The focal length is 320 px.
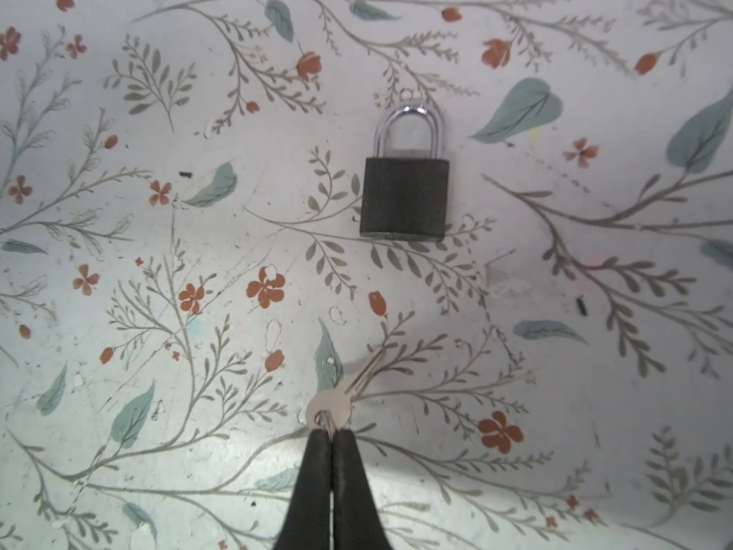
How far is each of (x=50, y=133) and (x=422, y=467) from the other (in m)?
0.23

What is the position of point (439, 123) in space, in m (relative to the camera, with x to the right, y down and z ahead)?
(0.029, -0.057, 0.129)

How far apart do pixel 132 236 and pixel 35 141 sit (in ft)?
0.26

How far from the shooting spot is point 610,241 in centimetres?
12.5

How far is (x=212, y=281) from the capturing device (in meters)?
0.14

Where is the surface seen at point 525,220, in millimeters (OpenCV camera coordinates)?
(59, -20, 127)

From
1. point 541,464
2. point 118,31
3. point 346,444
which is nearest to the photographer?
point 346,444

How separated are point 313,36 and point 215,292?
11.6cm

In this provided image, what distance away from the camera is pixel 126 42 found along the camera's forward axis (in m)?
0.14

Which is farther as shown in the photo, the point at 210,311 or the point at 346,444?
the point at 210,311

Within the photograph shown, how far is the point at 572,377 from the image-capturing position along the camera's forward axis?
12.3cm

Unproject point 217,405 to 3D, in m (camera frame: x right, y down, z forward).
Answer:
(-0.065, 0.053, 0.131)

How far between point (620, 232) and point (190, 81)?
0.19 meters

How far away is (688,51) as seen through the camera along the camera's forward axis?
0.13 meters

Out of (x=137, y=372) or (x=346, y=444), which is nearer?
(x=346, y=444)

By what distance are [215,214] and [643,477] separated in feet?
0.61

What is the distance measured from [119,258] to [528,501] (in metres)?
0.20

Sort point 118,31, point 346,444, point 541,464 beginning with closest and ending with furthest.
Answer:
point 346,444, point 541,464, point 118,31

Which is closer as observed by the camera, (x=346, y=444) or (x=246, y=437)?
(x=346, y=444)

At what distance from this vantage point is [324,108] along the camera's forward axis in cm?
13.5

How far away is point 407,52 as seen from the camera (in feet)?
0.44

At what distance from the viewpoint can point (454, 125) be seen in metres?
0.13

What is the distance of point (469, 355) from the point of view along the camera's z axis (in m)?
0.13
